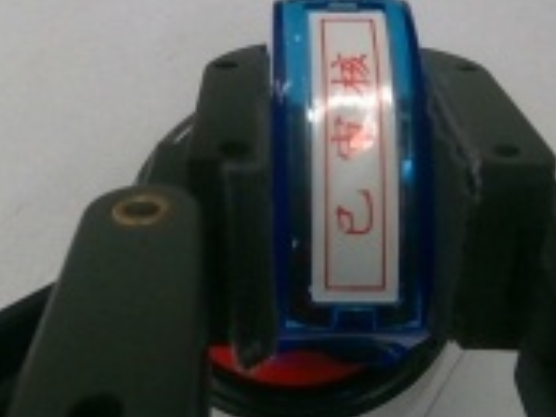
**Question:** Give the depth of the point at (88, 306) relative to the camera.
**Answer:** about 64 mm

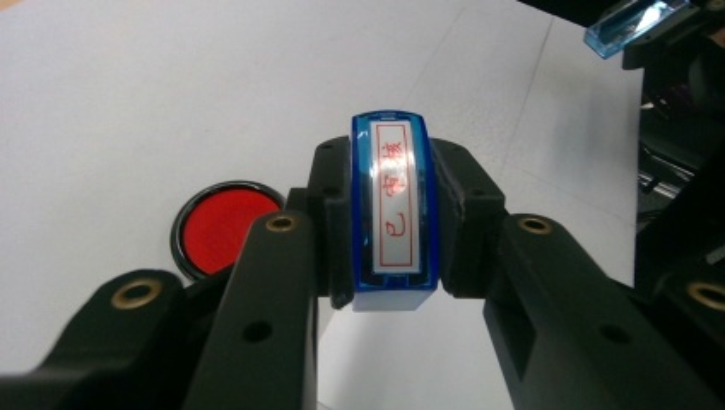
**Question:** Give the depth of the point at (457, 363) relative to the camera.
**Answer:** about 202 mm

